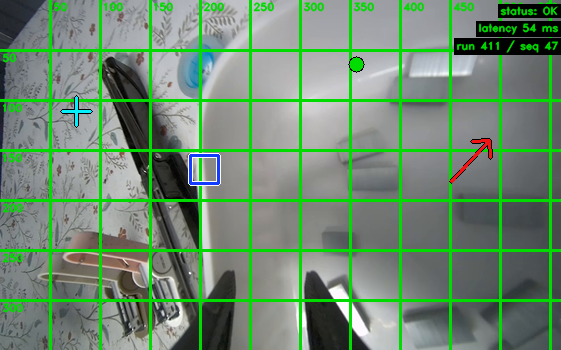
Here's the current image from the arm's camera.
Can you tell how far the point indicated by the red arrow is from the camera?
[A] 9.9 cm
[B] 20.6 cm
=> A
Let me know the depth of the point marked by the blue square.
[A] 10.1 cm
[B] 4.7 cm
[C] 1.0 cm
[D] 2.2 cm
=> A
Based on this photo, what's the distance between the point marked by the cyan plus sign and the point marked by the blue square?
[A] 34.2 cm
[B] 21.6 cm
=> A
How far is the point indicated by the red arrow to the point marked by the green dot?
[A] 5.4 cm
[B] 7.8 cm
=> B
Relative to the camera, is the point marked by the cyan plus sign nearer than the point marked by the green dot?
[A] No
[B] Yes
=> A
